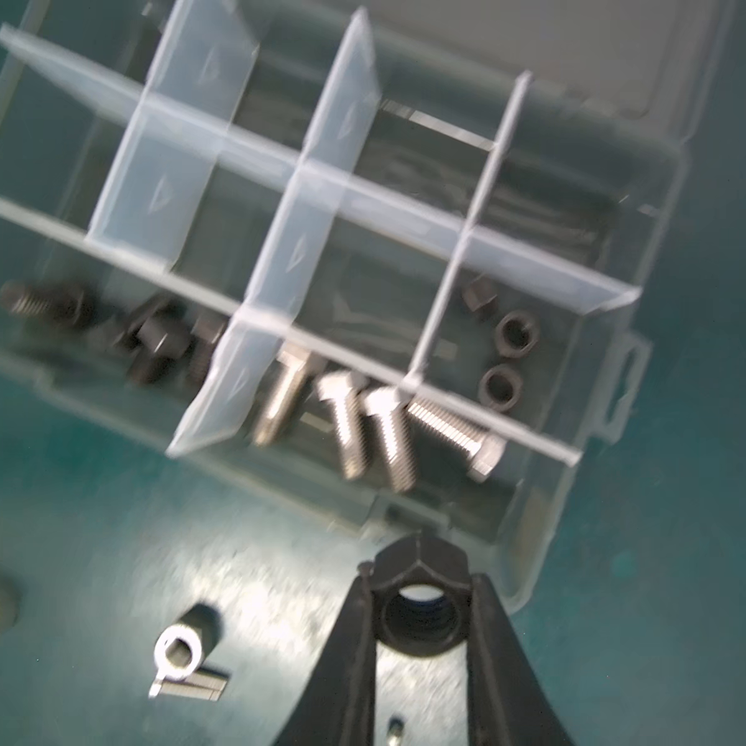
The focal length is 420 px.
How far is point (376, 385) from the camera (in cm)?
20.9
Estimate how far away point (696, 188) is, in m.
0.23
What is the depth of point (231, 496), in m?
0.23
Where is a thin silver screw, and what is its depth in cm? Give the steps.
Location: (482, 444)
Opposite edges: (406, 409), (496, 464)
Apparent size = √((496 − 406)² + (464 − 409)²) = 105 px
Real size ≈ 5.0 cm
Distance from the camera = focal length × real size ÷ apparent size = 420 × 5.0 ÷ 105 = 20.0 cm
